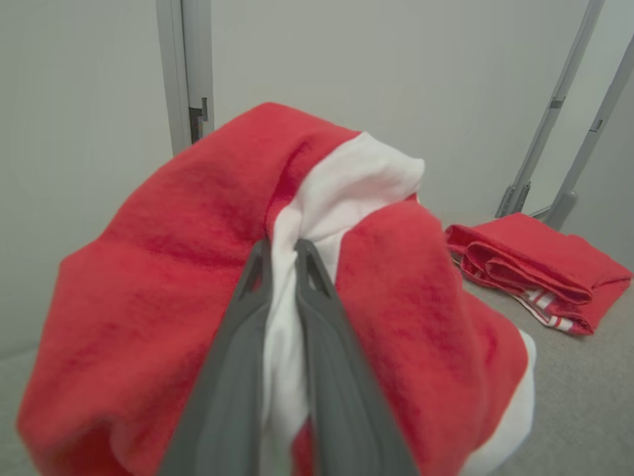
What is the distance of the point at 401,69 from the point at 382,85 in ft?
0.169

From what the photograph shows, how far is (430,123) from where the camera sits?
2.486ft

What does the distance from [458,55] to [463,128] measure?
0.622 feet

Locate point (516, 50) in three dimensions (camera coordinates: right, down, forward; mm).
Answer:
(460, -433, 752)

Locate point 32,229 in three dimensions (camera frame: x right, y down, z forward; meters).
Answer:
(-0.397, -0.011, 0.415)

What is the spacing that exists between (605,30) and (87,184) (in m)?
1.133

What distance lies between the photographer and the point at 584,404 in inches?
9.91

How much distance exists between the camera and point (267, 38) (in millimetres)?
469

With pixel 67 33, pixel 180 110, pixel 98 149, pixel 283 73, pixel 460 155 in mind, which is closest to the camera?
pixel 67 33

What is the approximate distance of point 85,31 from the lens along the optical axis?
347 mm

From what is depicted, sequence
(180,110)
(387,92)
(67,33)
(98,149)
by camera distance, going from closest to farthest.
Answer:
(67,33)
(98,149)
(180,110)
(387,92)

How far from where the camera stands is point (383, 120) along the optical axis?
67.6cm

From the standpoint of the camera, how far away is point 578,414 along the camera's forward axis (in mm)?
243

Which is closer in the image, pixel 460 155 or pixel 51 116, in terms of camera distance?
pixel 51 116

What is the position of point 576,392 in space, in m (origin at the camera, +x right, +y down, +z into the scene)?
(0.202, 0.120, 0.260)

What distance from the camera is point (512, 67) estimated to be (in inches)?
30.80

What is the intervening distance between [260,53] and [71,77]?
0.256 m

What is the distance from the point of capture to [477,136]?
0.882 metres

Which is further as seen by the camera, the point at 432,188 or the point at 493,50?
the point at 432,188

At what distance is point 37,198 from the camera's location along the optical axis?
40.1cm

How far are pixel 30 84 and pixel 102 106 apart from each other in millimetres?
78

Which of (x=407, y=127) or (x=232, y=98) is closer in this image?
(x=232, y=98)

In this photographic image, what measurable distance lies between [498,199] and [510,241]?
0.850 m
